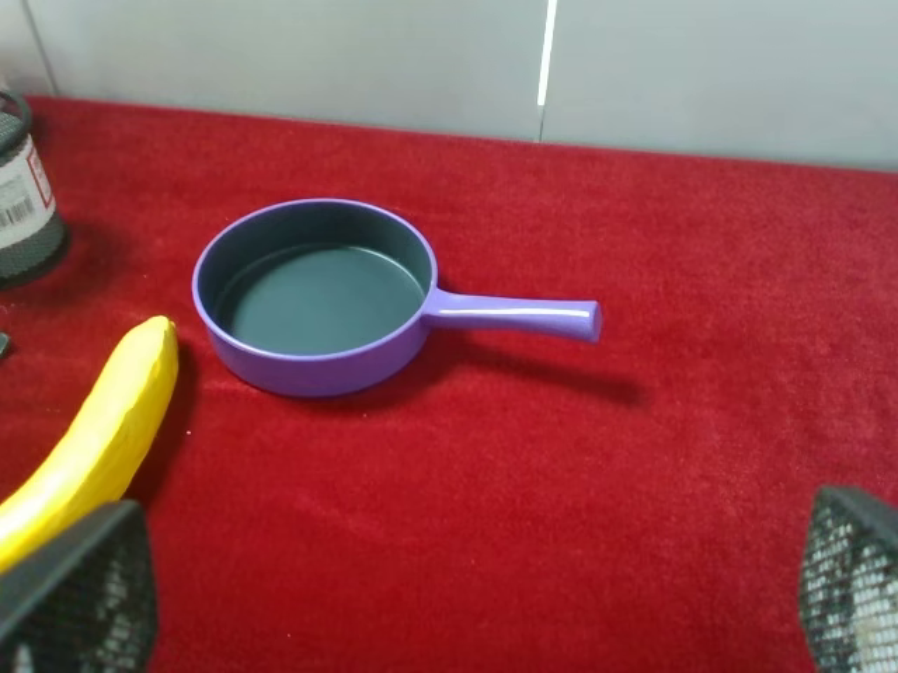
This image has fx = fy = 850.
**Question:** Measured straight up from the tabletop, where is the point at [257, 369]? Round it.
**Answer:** 2cm

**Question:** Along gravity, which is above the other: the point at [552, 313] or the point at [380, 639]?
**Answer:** the point at [552, 313]

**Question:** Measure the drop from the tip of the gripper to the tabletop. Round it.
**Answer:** 27cm

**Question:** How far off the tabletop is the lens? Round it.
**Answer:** 38cm

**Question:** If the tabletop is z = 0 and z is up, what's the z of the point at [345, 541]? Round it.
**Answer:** 0cm

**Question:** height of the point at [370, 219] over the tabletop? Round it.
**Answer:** 3cm

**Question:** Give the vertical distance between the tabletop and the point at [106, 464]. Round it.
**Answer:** 3cm

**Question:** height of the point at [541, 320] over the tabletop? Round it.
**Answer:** 5cm

